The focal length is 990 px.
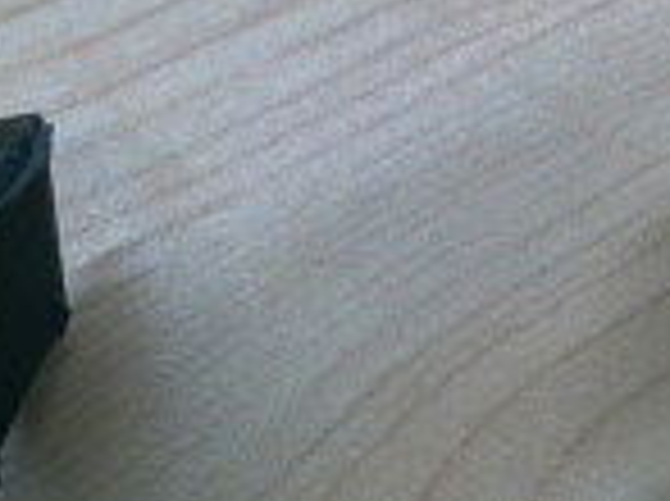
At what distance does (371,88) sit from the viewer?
0.113 m

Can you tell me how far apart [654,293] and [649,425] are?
1.4cm

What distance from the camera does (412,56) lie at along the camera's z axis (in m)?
0.114

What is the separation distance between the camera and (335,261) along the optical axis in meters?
0.105

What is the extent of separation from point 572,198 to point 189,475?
1.95 inches

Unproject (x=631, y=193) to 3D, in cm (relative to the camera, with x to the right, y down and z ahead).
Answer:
(3.2, -0.6, 10.7)

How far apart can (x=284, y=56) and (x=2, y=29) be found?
3.4 centimetres

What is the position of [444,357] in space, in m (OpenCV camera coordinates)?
(0.011, 0.011, 0.101)

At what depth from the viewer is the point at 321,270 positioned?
104mm

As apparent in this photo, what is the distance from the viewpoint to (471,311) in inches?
4.04

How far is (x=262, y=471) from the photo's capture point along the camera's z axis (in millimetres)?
97

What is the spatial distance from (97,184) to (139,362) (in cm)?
2.1

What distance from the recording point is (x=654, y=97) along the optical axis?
0.368 ft

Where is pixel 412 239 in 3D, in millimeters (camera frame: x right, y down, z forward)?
(8, -1, 106)

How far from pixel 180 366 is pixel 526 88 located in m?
0.050

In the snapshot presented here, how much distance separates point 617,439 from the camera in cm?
9.7

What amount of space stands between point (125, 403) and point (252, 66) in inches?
1.61

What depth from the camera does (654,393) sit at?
9.9 centimetres
